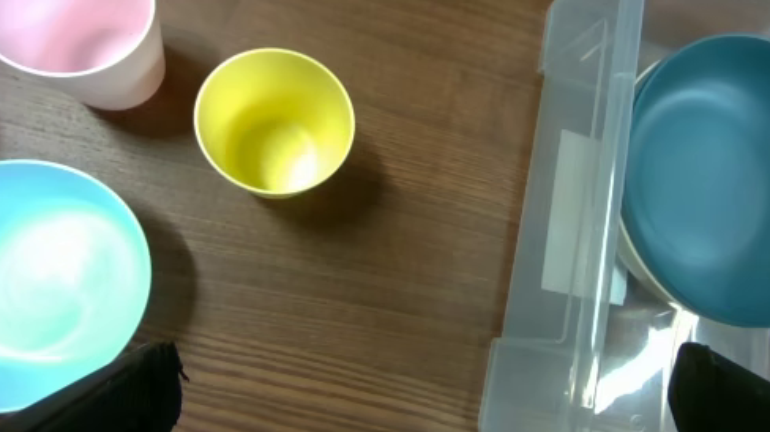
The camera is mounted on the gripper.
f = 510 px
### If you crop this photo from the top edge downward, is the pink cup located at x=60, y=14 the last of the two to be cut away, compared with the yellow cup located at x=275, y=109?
no

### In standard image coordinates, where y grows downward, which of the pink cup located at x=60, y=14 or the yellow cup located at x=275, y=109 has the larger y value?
the yellow cup

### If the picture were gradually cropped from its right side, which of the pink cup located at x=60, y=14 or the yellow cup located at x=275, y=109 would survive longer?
the pink cup

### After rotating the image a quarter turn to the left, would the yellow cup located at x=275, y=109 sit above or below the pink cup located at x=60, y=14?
above

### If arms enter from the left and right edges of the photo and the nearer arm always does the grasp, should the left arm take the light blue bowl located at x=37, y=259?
yes

